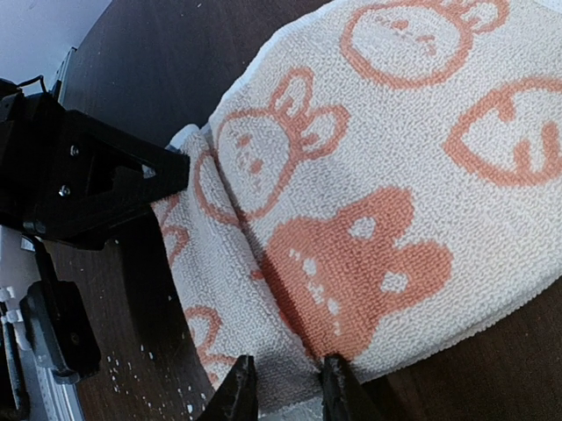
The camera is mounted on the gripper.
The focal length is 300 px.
[request] my fingertips and the towel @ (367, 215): how far apart?
[A] 1.6 centimetres
[B] 5.8 centimetres
[C] 10.8 centimetres
[D] 3.1 centimetres
[reply] B
